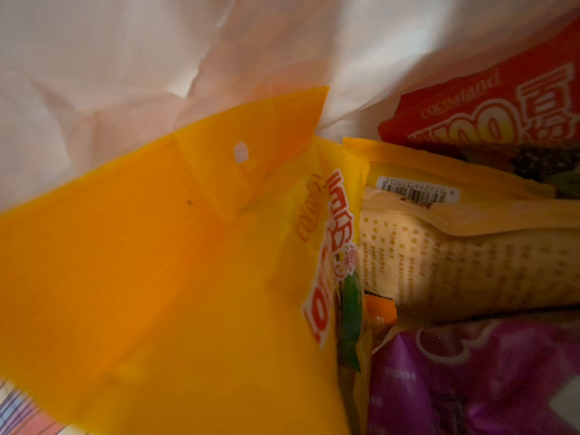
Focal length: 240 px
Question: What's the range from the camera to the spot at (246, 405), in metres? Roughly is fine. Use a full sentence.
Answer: Measured from the camera, the spot at (246, 405) is 0.05 metres away.

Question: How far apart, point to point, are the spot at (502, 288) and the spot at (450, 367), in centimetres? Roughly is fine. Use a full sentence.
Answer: A straight line from the spot at (502, 288) to the spot at (450, 367) would be 4 centimetres long.

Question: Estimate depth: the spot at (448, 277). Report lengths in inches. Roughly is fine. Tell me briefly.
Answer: The spot at (448, 277) is at a depth of 5 inches.

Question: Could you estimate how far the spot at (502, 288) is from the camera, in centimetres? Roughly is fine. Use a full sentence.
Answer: The range from the camera to the spot at (502, 288) is 12 centimetres.

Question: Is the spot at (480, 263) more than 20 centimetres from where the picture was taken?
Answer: No.

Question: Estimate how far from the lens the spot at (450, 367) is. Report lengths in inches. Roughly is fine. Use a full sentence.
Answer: The distance from the camera to the spot at (450, 367) is 4 inches.

